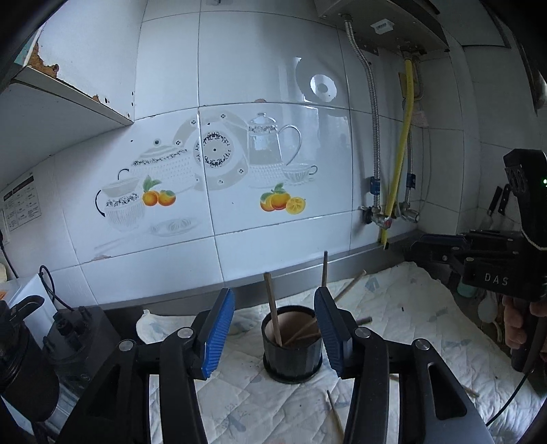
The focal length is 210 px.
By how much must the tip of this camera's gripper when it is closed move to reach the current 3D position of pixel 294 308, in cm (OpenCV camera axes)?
(3.7, 9.6, 23.8)

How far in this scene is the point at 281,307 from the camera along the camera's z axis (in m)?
0.36

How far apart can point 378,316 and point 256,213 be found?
14.81 inches

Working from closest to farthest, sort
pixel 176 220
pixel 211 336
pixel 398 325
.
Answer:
pixel 211 336, pixel 176 220, pixel 398 325

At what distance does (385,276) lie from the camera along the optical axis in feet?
1.78

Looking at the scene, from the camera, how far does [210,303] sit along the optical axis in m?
0.42

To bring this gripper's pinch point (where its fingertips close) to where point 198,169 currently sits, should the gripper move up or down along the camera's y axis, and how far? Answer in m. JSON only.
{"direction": "up", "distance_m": 0.159}

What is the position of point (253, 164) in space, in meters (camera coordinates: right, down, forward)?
(-0.040, -0.138, 0.382)

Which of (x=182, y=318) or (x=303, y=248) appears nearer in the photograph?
(x=182, y=318)

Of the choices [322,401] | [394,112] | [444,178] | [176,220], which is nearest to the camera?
[322,401]

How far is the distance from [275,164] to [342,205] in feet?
0.65

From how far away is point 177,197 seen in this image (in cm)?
35.4

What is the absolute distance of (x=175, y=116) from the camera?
30.0 centimetres

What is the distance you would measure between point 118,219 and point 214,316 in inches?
14.38

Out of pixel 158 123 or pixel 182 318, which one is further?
pixel 182 318

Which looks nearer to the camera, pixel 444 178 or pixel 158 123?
pixel 158 123

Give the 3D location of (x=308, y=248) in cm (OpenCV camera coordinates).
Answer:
(8.3, 2.5, 49.3)

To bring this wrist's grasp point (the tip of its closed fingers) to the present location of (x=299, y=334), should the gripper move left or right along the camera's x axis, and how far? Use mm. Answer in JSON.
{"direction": "right", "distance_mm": 44}

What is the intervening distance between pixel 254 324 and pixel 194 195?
1.026 ft

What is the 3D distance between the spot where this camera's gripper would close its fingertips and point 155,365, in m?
0.09

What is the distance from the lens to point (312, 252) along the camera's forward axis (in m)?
0.50

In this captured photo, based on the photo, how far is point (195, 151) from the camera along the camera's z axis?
1.107 feet

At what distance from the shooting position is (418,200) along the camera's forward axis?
1.926 ft

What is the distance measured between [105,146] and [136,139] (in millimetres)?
69

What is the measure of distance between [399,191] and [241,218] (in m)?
0.45

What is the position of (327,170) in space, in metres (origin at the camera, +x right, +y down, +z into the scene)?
(0.119, -0.148, 0.439)

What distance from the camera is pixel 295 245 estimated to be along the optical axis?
477 mm
